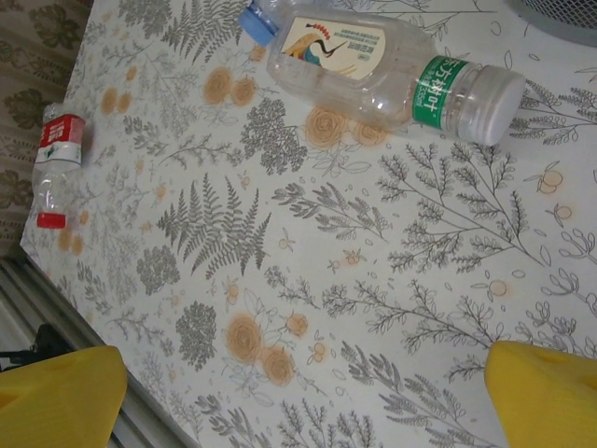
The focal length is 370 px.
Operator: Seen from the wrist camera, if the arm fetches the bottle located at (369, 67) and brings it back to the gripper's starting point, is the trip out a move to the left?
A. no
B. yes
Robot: A
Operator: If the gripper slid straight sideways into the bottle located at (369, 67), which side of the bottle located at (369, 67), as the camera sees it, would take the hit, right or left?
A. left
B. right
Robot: A
